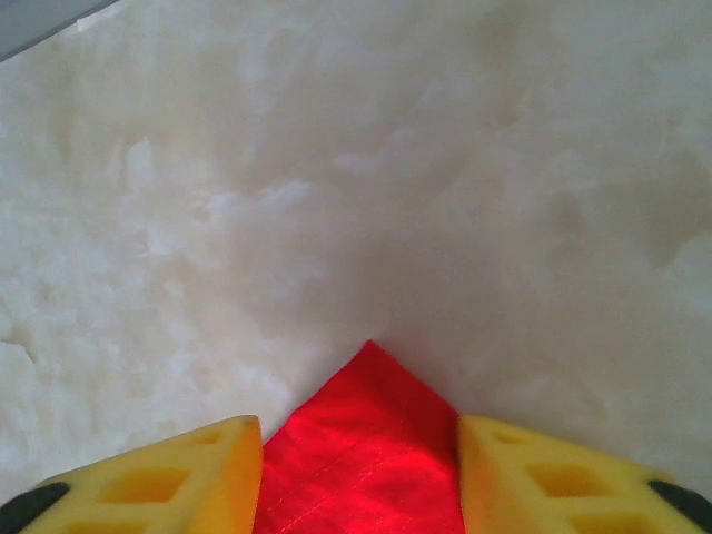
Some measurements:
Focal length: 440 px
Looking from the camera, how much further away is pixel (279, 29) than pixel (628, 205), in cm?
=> 3 centimeters
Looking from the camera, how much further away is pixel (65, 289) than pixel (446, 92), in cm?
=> 7 centimeters
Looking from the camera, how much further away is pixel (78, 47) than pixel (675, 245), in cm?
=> 7 centimeters
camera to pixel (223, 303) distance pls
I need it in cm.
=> 13 centimeters
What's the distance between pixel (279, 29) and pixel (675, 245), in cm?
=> 10 centimeters
